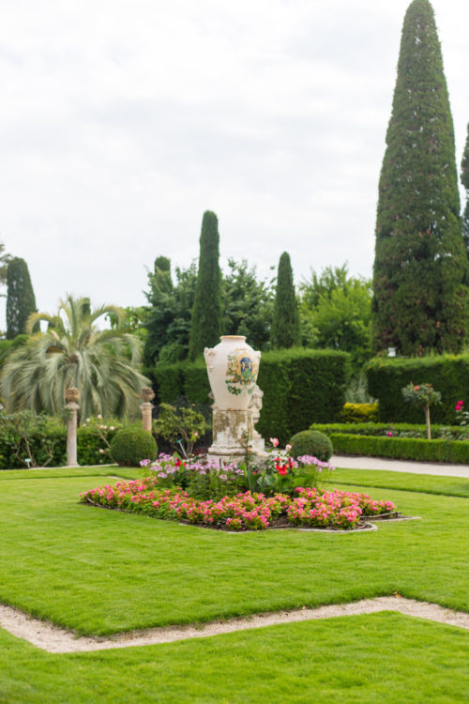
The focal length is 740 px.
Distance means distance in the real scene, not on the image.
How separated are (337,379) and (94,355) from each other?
7.09m

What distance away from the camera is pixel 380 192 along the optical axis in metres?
26.2

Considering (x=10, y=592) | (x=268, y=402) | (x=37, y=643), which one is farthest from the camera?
(x=268, y=402)

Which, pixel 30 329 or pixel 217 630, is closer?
pixel 217 630

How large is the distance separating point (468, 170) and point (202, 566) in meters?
25.5

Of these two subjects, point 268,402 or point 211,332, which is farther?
point 211,332

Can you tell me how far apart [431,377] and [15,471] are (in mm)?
10957

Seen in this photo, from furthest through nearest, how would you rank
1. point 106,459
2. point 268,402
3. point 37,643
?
point 268,402 → point 106,459 → point 37,643

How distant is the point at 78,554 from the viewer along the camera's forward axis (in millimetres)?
6371

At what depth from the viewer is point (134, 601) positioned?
15.8ft

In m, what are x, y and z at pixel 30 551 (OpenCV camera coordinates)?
(-1.79, 1.75, 6.52)

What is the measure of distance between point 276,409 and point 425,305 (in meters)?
7.31

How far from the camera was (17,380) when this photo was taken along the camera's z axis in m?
21.2

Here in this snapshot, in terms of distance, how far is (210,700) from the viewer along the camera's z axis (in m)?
3.25

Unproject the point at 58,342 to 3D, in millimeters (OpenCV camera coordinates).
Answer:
(-5017, -281, 21203)

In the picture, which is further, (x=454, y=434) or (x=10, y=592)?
(x=454, y=434)

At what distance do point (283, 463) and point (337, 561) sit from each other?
298 centimetres

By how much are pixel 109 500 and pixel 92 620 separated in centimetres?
506

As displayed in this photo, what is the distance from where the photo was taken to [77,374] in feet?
68.9

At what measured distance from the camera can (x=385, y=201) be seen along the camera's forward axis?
2581cm

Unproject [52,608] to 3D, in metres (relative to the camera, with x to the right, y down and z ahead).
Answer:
(-1.14, 1.61, 4.65)

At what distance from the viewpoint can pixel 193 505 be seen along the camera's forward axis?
8203 millimetres

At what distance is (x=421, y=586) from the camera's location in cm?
513
